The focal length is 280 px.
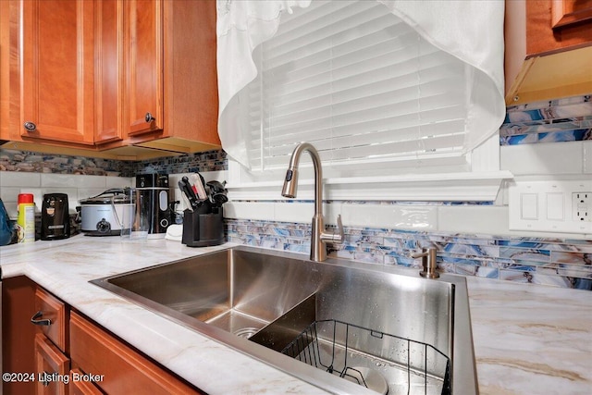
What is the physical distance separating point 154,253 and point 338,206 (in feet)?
2.37

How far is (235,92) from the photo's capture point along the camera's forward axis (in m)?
1.11

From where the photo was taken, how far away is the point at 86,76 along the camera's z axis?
4.56 feet

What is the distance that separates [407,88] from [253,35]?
0.59 meters

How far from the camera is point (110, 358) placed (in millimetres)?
563

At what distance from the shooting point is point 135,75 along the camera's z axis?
1226 millimetres

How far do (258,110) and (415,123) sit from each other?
69 cm

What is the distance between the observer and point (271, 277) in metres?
1.01

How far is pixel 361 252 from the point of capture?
0.95 m

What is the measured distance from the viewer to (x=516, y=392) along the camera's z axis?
0.32 m

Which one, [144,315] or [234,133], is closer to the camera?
[144,315]

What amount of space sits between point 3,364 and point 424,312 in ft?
4.22

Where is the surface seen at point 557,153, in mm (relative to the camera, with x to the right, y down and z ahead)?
(638, -108, 677)

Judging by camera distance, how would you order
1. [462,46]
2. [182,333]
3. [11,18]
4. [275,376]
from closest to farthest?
1. [275,376]
2. [182,333]
3. [462,46]
4. [11,18]

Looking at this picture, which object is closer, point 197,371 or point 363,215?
point 197,371

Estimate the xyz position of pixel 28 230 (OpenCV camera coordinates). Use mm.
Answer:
(-1300, 162, 1347)

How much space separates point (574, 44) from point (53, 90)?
1.81 meters

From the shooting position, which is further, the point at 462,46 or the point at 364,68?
the point at 364,68

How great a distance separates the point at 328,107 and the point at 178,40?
0.69 m

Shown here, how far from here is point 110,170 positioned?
1800 mm

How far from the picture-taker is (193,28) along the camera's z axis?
121 centimetres

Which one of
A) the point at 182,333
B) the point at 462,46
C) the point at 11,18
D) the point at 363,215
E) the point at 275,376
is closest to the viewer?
the point at 275,376

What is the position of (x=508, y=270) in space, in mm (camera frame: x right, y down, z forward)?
(564, 194, 737)
